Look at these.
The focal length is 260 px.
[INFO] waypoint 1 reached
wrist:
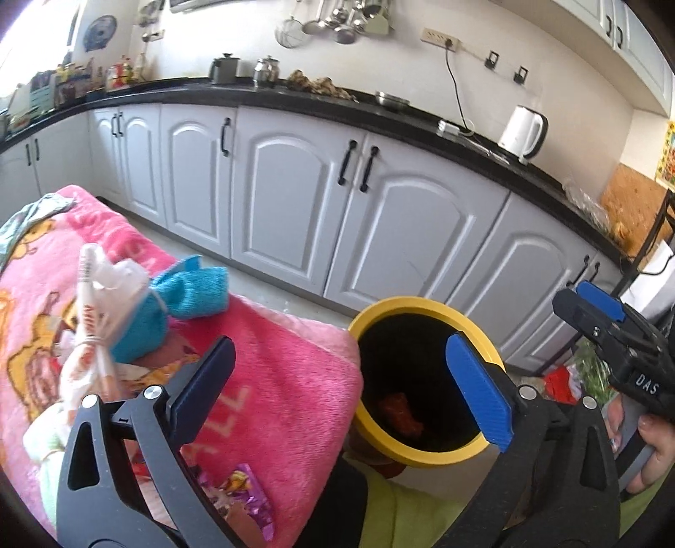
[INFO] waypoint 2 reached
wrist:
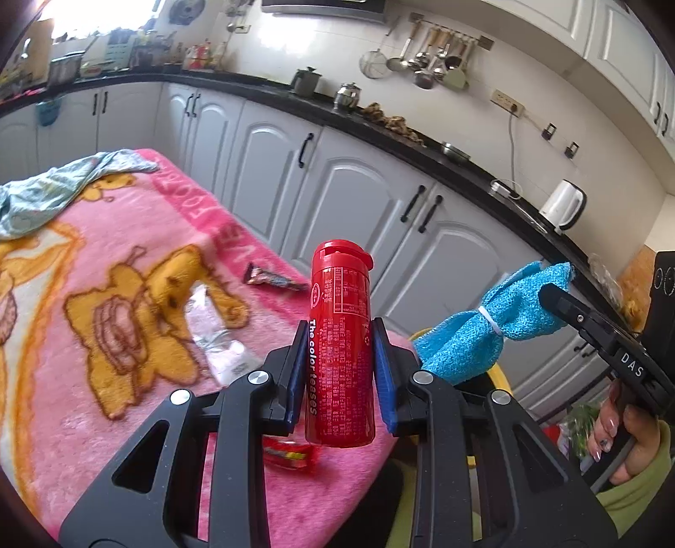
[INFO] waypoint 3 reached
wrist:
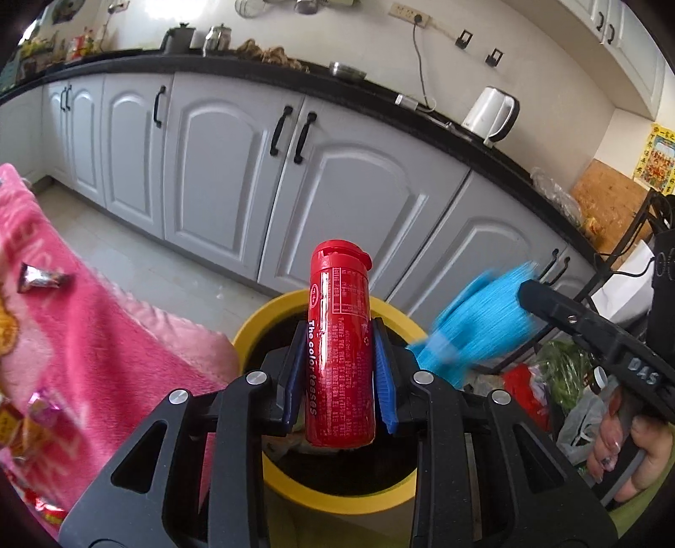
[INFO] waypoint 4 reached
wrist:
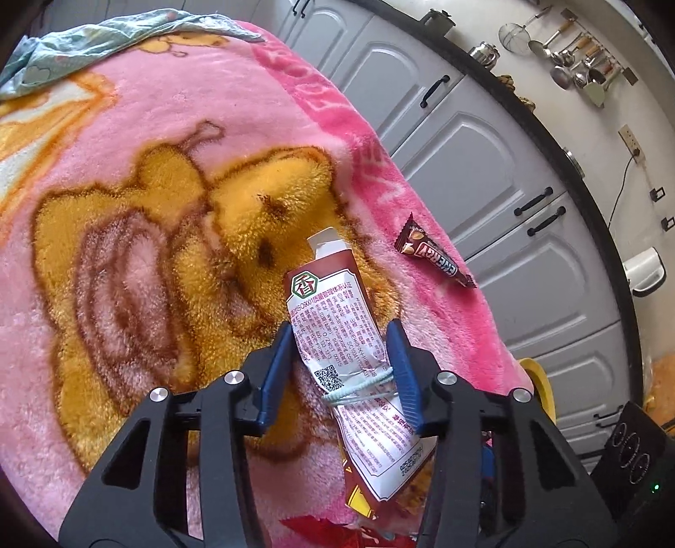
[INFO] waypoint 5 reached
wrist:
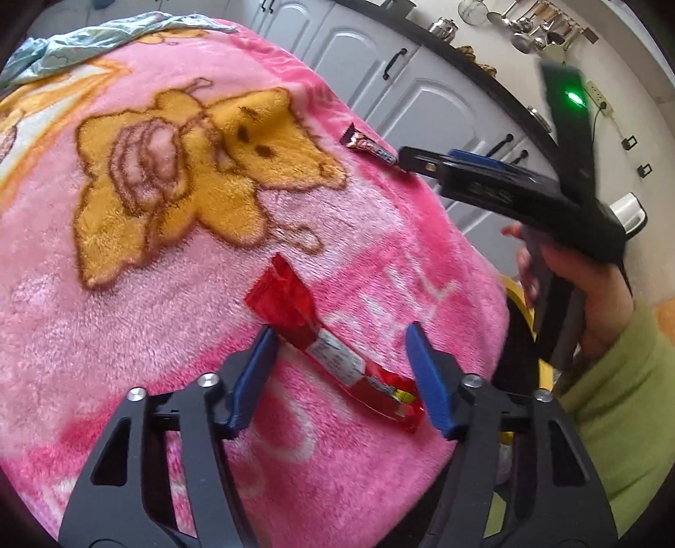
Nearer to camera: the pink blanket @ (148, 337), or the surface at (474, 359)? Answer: the pink blanket @ (148, 337)
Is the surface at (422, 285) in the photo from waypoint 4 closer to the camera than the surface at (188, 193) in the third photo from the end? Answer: yes
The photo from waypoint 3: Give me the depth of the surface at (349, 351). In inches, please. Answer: 3.7 inches
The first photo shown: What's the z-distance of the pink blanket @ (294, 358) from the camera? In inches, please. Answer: 9.3 inches
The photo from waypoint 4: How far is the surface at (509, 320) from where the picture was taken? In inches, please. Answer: 25.5 inches
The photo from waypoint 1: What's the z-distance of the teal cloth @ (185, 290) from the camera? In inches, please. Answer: 8.5 inches
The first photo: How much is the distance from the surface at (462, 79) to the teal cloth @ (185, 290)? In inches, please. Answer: 47.3 inches
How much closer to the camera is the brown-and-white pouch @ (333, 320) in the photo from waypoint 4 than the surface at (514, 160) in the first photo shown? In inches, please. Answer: 25.2 inches
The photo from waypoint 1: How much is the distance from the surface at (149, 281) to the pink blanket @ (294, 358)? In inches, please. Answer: 6.1 inches
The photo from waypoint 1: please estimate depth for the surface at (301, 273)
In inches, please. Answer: 35.6 inches
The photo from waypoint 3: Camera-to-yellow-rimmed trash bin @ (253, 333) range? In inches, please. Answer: 10.0 inches
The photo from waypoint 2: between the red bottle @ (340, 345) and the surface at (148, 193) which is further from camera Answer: the surface at (148, 193)
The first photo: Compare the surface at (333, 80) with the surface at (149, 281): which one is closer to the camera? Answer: the surface at (149, 281)
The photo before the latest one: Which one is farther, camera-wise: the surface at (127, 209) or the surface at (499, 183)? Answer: the surface at (499, 183)
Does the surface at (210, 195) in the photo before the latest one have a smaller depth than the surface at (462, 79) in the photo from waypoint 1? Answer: yes
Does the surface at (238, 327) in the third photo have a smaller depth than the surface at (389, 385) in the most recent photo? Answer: no
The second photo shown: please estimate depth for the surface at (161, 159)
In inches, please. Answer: 18.6 inches
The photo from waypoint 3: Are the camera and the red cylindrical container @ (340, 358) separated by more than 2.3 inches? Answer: yes
